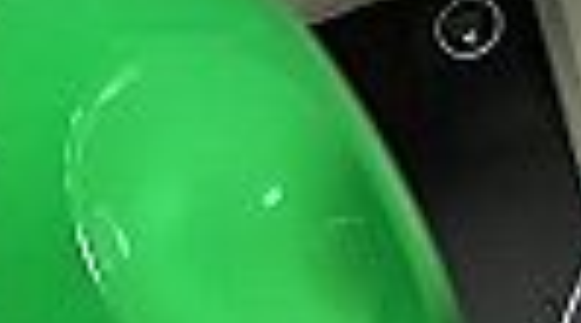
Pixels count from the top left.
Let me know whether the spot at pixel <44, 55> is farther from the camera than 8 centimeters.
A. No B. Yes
B. Yes
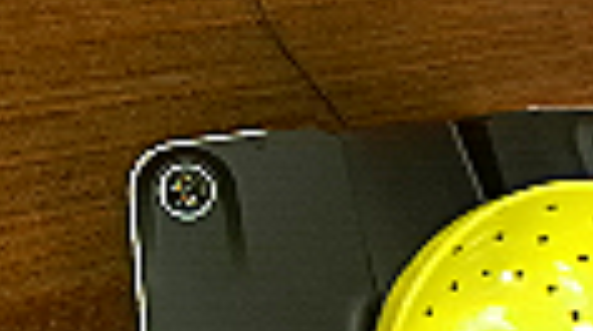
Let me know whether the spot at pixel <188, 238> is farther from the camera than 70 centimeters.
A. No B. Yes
A. No
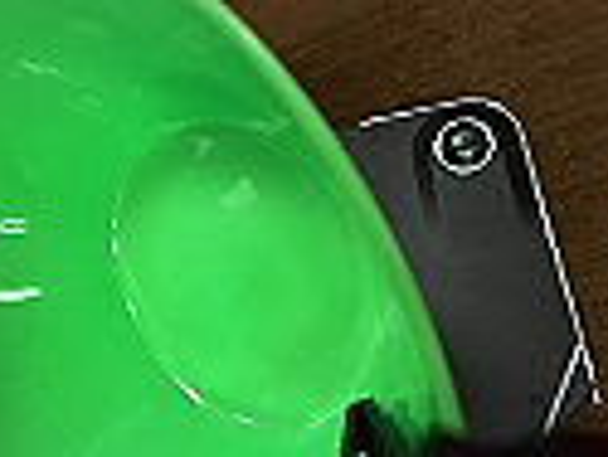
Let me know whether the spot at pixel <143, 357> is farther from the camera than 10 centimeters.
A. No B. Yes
B. Yes
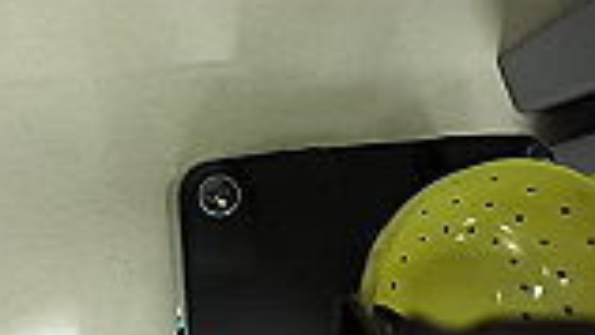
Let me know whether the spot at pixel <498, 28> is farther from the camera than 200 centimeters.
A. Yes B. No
B. No
